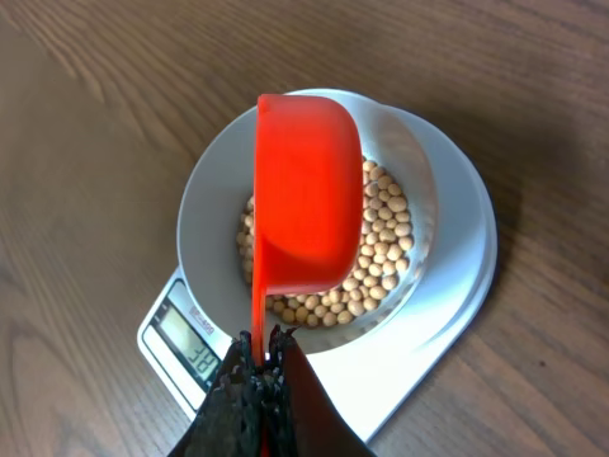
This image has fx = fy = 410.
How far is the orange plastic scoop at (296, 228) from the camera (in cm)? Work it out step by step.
Real span ~ 2.7 cm
Endpoints: (255, 228), (359, 230)
Apparent span = sqrt((359 - 255)**2 + (230 - 228)**2) = 104 px
Depth = focal length * real span / apparent span = 410 * 2.7 / 104 = 10.6 cm
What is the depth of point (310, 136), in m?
0.106
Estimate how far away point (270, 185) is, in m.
0.101
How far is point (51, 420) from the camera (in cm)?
32.8
